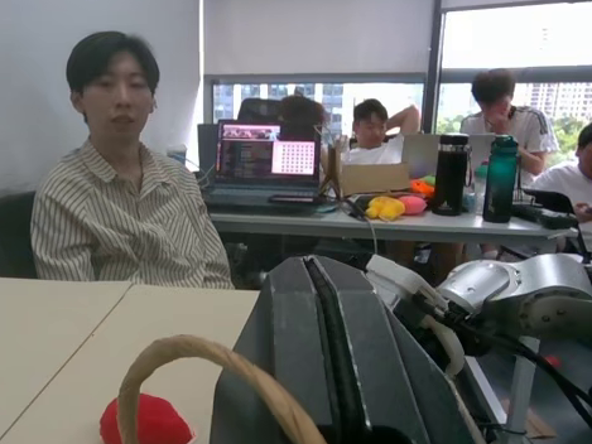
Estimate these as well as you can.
Estimate how far from the lens the desk at x=380, y=228 is.
[A] 209.9 cm [B] 376.7 cm [C] 116.9 cm
C
So how far away from us is the point at x=147, y=149 in this picture?
[A] 57.8 cm [B] 104.4 cm [C] 188.4 cm [D] 32.1 cm
B
Depth reading at the point at x=90, y=215?
[A] 10.9 cm [B] 22.3 cm [C] 92.1 cm [D] 45.3 cm
C
depth of the point at x=514, y=274
[A] 43.5 cm [B] 69.0 cm
A
Estimate depth: the point at x=429, y=373.
[A] 4.2 cm [B] 6.9 cm
B
Camera distance of the point at x=354, y=357?
[A] 6.6 cm [B] 9.5 cm
A
